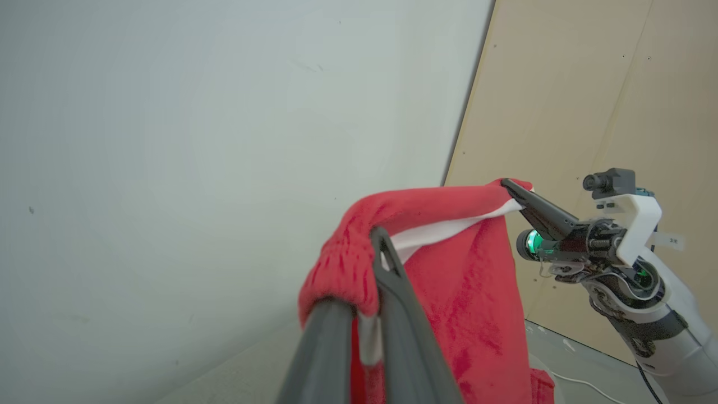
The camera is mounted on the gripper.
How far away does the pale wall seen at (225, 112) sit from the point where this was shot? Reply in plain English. From the viewpoint of this photo, the pale wall seen at (225, 112) is 425 mm away.
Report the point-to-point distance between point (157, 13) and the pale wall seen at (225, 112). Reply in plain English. The actual distance between point (157, 13) and the pale wall seen at (225, 112) is close to 144 mm.
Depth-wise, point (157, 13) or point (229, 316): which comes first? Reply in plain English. In the depth comparison of point (157, 13) and point (229, 316), the closer one is point (157, 13).
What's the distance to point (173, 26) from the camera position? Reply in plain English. Point (173, 26) has a depth from the camera of 336 mm.
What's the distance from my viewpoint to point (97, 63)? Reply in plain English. Point (97, 63) is at a depth of 293 mm.
